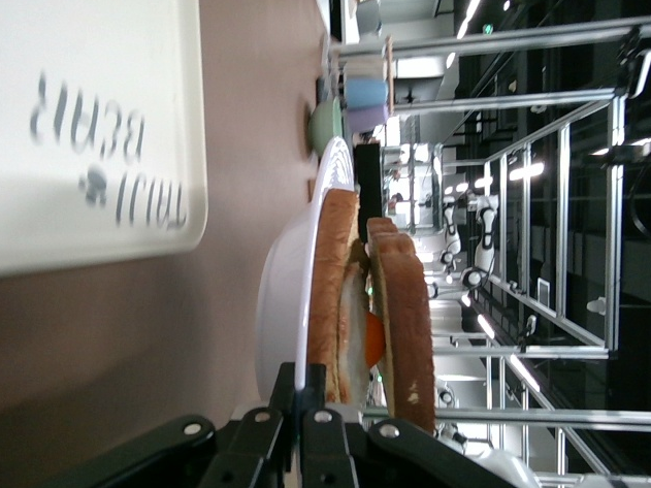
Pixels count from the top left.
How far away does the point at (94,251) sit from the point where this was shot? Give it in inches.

7.9 in

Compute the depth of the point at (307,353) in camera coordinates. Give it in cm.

17.0 cm

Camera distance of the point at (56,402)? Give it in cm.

17.9 cm

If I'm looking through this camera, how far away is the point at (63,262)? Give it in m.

0.179 m

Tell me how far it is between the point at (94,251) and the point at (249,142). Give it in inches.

11.0 in

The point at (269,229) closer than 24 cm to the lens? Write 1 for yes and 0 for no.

0

